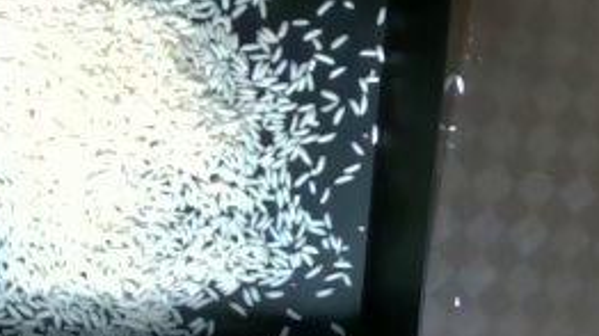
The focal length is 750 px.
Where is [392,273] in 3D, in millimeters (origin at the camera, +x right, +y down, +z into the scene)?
(32, 36, 253)

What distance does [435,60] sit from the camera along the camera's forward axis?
238 millimetres

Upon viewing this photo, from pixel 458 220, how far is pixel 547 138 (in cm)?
4.6

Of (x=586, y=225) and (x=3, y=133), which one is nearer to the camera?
(x=3, y=133)

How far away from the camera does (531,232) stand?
269 millimetres

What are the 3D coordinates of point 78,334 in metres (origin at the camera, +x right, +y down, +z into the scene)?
(-0.069, 0.053, 0.254)

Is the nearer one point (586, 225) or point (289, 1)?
point (289, 1)

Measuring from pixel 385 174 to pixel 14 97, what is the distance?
120 mm

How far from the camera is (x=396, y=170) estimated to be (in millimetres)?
252

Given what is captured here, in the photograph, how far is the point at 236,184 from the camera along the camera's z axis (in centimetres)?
25.4

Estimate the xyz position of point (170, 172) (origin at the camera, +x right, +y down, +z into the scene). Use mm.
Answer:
(-41, 1, 252)

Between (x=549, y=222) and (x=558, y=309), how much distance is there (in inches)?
1.34

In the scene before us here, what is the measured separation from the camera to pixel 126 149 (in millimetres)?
249

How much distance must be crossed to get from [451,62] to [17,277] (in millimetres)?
159

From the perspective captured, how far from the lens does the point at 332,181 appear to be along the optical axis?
0.259 m

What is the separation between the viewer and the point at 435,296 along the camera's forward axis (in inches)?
10.50

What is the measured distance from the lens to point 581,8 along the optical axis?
0.861 feet

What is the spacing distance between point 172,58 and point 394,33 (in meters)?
0.074

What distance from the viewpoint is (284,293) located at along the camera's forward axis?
260 mm
